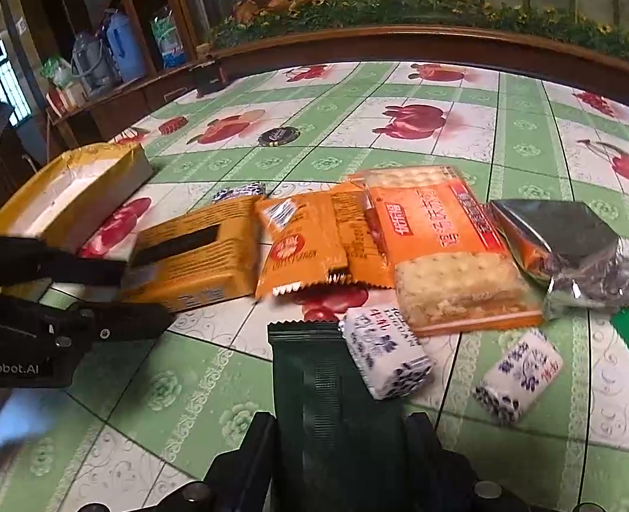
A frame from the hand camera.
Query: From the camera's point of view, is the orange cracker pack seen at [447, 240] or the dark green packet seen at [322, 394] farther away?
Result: The orange cracker pack.
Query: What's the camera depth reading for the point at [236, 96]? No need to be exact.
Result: 20 inches.
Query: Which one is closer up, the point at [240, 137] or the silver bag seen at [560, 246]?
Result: The silver bag seen at [560, 246].
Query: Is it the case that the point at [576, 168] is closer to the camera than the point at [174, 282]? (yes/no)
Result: No.
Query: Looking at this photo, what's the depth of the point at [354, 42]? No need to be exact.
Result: 41 inches.
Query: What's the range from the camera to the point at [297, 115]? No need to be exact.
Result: 14 inches.
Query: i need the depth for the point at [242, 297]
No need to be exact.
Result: 7 inches.
